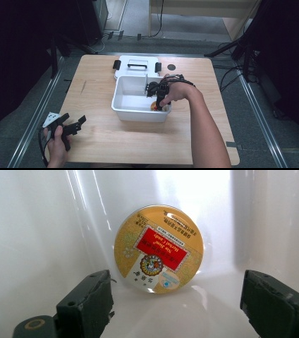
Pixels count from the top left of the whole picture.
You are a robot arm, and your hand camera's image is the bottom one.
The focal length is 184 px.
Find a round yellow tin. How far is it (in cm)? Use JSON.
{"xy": [158, 248], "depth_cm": 14.0}
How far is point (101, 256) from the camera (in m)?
0.165
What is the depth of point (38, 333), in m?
0.056
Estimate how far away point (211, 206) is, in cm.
16.0
